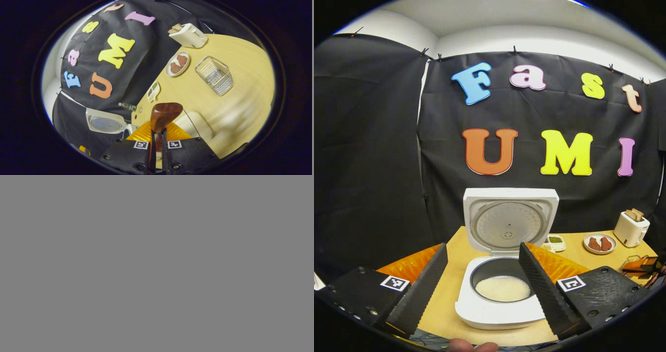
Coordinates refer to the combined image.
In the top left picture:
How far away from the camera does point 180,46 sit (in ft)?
2.090

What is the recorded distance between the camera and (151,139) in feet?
0.260

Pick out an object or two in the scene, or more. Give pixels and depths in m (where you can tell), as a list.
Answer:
- spoon (163,116): 0.075 m
- toaster (188,35): 0.272 m
- holder (215,75): 0.229 m
- plate (177,63): 0.485 m
- tabletop (243,73)

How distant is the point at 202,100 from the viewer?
0.854 feet

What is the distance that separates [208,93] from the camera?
0.245 m

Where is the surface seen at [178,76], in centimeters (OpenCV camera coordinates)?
(13.2, -8.8, 44.1)

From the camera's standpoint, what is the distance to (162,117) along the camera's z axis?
0.075 m

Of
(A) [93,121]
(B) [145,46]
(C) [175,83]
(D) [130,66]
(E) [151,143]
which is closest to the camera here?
(E) [151,143]

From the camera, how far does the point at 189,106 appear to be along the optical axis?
0.300 metres

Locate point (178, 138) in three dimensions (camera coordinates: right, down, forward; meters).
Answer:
(0.028, 0.071, 0.078)

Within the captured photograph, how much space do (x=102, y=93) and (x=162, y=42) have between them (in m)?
0.892

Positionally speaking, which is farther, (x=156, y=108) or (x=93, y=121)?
(x=93, y=121)

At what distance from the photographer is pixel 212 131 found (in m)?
0.165

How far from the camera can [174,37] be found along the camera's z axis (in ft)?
1.265

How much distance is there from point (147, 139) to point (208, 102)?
25.1 cm

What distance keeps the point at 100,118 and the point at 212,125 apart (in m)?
0.450

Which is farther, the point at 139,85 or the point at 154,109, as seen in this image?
the point at 139,85

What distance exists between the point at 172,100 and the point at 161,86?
180 mm
